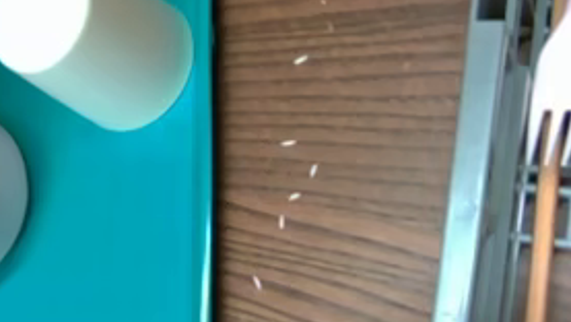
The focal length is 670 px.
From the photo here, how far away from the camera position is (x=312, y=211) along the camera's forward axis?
311 millimetres

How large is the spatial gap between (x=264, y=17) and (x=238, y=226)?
0.340 ft

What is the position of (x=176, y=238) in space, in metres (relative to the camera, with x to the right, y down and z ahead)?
(-0.055, 0.038, 0.329)

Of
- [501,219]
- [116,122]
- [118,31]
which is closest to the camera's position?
[501,219]

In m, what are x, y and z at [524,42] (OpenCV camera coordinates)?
(0.084, -0.043, 0.263)

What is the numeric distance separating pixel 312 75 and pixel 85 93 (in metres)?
0.107

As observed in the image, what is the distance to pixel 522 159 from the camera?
25.8 centimetres

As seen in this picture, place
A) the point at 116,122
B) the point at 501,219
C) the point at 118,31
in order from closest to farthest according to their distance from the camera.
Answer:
1. the point at 501,219
2. the point at 118,31
3. the point at 116,122

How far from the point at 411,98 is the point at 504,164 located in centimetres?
8.0

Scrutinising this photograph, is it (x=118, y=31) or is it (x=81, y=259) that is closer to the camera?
(x=118, y=31)

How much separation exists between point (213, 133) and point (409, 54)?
3.85 inches

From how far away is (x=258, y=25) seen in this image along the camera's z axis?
13.26 inches

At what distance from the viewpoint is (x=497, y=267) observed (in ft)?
0.763

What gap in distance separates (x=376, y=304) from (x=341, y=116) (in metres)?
0.084

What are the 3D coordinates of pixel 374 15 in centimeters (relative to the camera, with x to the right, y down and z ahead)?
(3.8, -6.6, 31.8)

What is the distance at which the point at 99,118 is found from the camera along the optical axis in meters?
0.335

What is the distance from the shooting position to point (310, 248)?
0.309 m

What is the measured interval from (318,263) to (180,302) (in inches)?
2.78

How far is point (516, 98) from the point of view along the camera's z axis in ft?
0.794

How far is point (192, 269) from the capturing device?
321mm

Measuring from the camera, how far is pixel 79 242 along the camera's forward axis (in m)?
0.349

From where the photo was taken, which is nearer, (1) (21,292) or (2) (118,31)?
(2) (118,31)

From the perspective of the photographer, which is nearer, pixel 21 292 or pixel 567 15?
pixel 567 15
